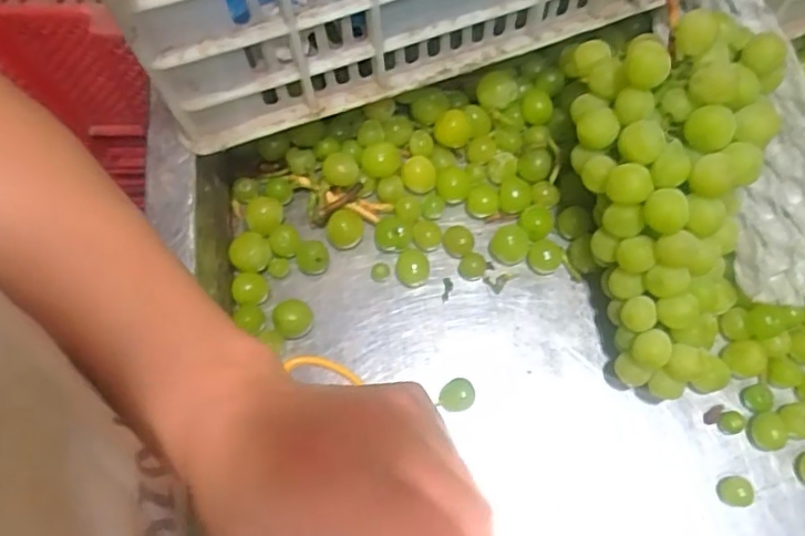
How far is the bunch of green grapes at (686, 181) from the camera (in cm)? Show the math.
Opposite edges: (682, 16), (679, 395)
Actual size ≈ 24.4 cm
Apparent size = √((682 − 679)² + (395 − 16)²) = 379 px
Focal length ≈ 640 px
Distance from the camera = focal length × actual size ÷ apparent size = 640 × 24.4 ÷ 379 = 41.2 cm
